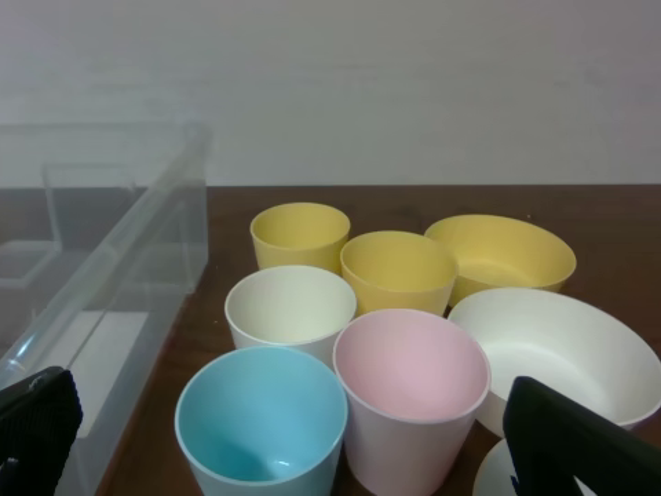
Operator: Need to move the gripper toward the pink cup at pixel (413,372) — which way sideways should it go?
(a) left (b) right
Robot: (b) right
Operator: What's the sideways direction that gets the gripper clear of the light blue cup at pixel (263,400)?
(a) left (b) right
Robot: (b) right
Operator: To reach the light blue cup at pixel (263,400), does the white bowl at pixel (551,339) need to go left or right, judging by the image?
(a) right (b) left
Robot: (b) left
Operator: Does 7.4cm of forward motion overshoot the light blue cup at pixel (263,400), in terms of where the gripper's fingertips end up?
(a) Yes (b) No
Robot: (b) No
